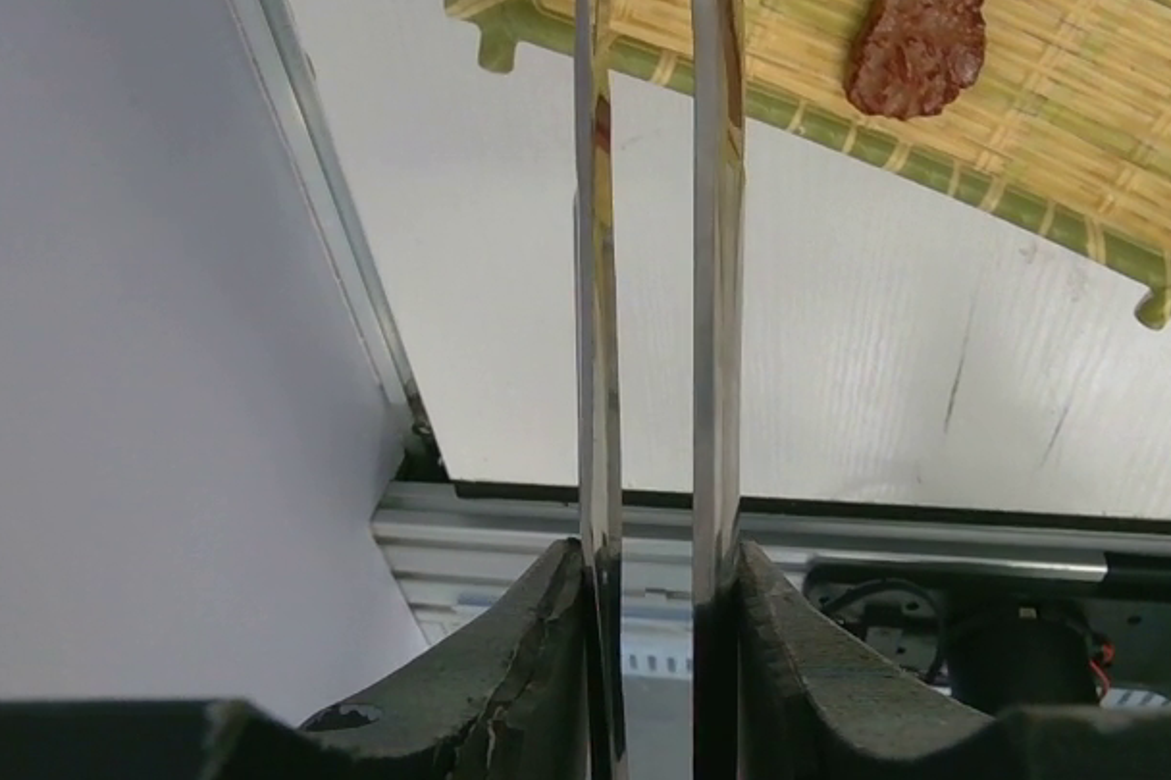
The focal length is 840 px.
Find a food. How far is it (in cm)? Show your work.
Position in the image: (917, 52)
Endpoints: (856, 47), (983, 55)
Size in the image = √((983 − 856)² + (55 − 47)²) = 127 px
Actual size ≈ 3.1 cm
Distance from the camera = focal length × actual size ÷ size in the image = 840 × 3.1 ÷ 127 = 20.5 cm
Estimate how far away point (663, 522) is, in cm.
38.2
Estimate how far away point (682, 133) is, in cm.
24.4
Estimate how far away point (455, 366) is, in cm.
32.5
